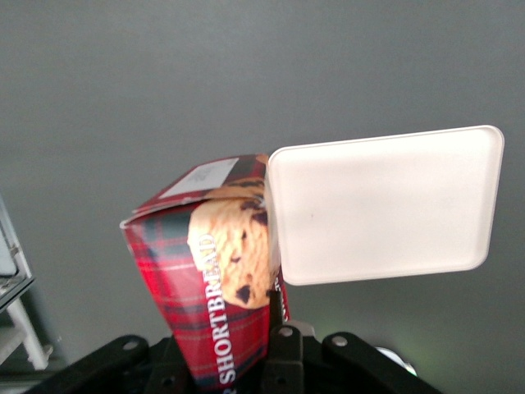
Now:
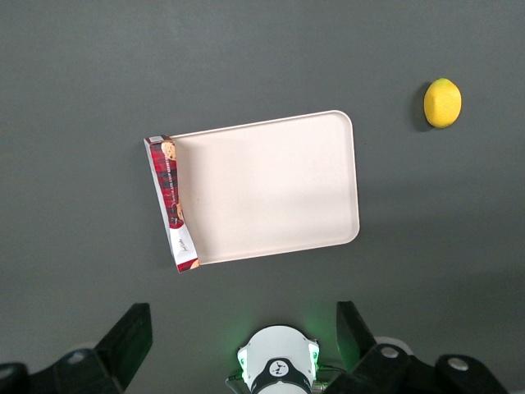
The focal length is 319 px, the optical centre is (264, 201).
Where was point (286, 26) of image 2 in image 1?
[447, 24]
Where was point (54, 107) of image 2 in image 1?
[164, 107]
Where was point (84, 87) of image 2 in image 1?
[199, 86]
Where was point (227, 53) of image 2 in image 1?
[371, 54]
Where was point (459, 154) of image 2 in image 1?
out of view
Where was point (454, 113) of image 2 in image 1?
out of view
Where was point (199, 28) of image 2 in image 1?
[343, 22]
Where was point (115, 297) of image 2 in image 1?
hidden
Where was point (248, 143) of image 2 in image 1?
[378, 157]
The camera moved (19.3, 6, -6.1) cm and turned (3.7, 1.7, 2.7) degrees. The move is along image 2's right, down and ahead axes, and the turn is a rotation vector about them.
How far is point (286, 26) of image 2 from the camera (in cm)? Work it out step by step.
Match in image 1: (447, 24)
Lens distortion: small
Without the rotation = (447, 24) rotated by (-3.7, -1.7, -2.7) degrees = (421, 45)
Disparity in x = 421 − 286 = 135 px
Pixels from centre = 421 − 264 = 157 px
Depth = (focal length × move right − pixels from centre × move ahead) ÷ disparity = (319 × 19.3 − 157 × (-6.1)) ÷ 135 = (6156.7 − (-957.7)) ÷ 135 = 7114.4 ÷ 135 = 52.7 cm
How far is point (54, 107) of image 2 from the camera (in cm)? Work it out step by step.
Match in image 1: (164, 107)
Lens distortion: small
Without the rotation = (164, 107) rotated by (-3.7, -1.7, -2.7) degrees = (151, 133)
Disparity in x = 151 − 54 = 97 px
Pixels from centre = 151 − 264 = -113 px
Depth = (focal length × move right − pixels from centre × move ahead) ÷ disparity = (319 × 19.3 − (-113) × (-6.1)) ÷ 97 = (6156.7 − 689.3) ÷ 97 = 5467.4 ÷ 97 = 56.4 cm
